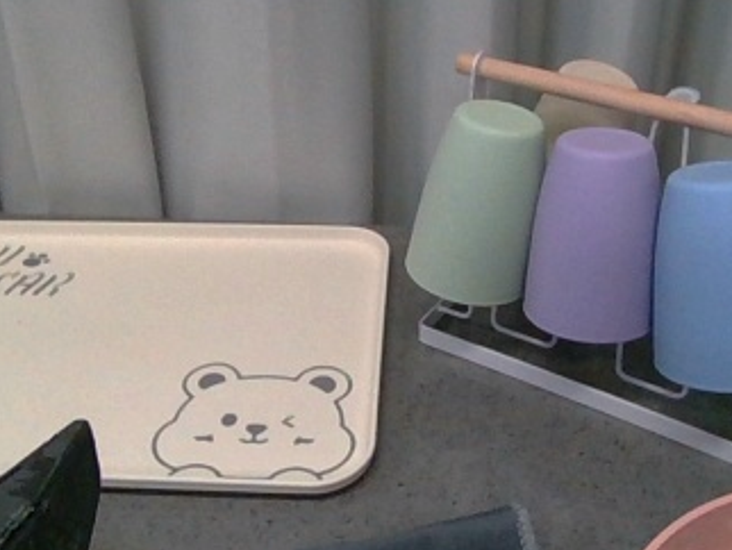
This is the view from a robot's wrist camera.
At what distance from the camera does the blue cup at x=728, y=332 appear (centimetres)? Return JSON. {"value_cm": 45.5}
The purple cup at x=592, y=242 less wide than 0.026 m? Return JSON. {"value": false}
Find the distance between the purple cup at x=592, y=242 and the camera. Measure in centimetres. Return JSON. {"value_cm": 48.6}
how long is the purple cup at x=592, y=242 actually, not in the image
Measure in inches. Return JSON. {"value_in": 4.7}
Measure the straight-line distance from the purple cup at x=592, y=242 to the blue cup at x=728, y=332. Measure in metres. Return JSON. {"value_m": 0.083}
